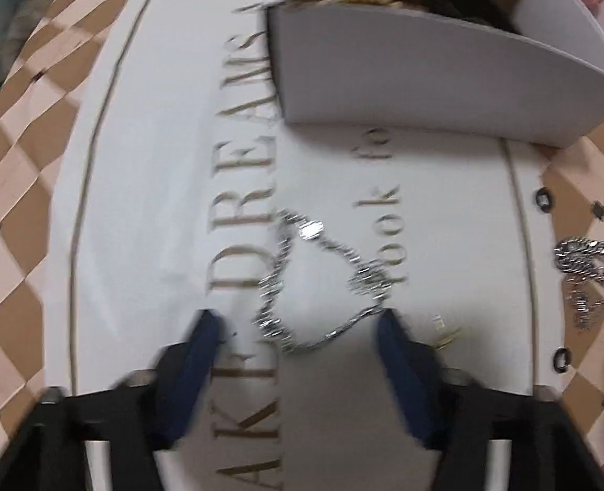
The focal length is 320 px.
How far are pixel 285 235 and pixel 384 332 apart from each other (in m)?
0.056

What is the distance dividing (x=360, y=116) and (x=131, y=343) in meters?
0.144

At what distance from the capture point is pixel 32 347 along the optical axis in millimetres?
118

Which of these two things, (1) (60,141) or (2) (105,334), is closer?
(2) (105,334)

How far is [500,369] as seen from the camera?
4.70 inches

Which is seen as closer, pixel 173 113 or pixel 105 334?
pixel 105 334

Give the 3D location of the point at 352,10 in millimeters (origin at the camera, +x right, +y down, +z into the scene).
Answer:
(16, -70, 76)

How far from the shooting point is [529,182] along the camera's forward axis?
13.9 centimetres

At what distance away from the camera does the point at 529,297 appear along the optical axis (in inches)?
4.97

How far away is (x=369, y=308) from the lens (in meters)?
0.126

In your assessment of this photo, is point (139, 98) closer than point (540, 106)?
No

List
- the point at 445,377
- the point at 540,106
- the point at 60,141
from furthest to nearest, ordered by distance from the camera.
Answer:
the point at 60,141, the point at 540,106, the point at 445,377

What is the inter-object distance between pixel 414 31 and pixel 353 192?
0.073 meters

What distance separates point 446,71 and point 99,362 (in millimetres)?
191

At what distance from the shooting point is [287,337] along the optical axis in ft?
0.406

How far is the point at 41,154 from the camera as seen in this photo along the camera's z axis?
0.466 feet

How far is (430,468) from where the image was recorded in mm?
110

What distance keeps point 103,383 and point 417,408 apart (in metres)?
0.129

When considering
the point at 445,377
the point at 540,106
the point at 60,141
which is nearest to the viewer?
the point at 445,377

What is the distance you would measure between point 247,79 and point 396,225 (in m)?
0.105

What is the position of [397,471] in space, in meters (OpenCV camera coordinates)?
(0.042, 0.099, 0.110)

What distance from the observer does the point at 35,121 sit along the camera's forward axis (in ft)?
0.486

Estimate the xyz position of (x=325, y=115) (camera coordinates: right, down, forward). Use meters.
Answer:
(0.011, -0.058, 0.137)
